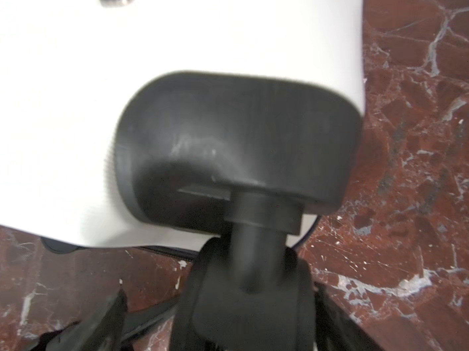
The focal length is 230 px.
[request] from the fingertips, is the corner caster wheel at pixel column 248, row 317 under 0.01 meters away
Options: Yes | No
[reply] No
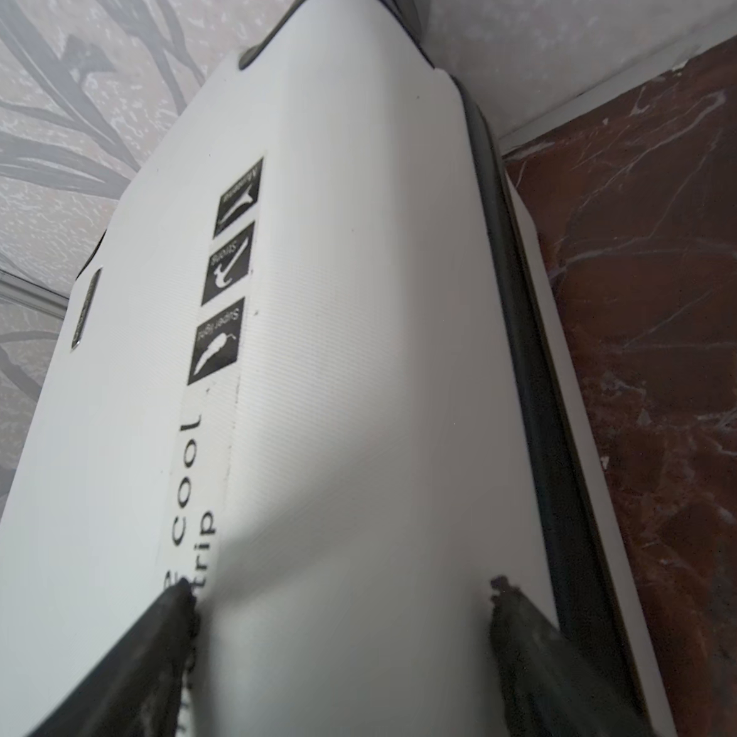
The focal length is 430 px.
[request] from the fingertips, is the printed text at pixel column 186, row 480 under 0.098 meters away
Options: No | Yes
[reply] Yes
